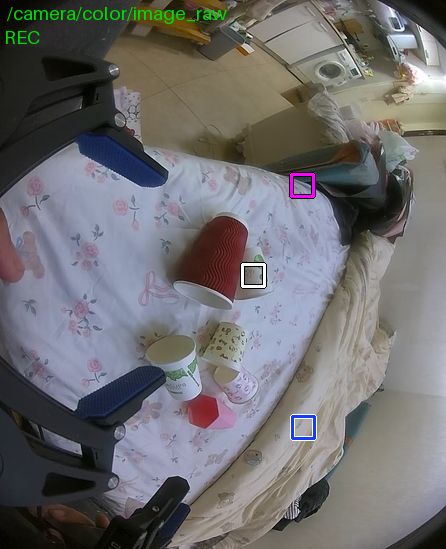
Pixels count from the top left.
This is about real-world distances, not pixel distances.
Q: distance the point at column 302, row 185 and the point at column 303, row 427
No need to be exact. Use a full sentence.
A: Measured point to point, the point at column 302, row 185 and the point at column 303, row 427 are 73 centimetres apart.
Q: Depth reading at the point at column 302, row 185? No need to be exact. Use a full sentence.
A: The camera is separated from the point at column 302, row 185 by 50 centimetres.
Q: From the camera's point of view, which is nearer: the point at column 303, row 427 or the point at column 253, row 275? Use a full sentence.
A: Weighing the point at column 303, row 427 against the point at column 253, row 275 for camera distance, the nearer is the point at column 253, row 275.
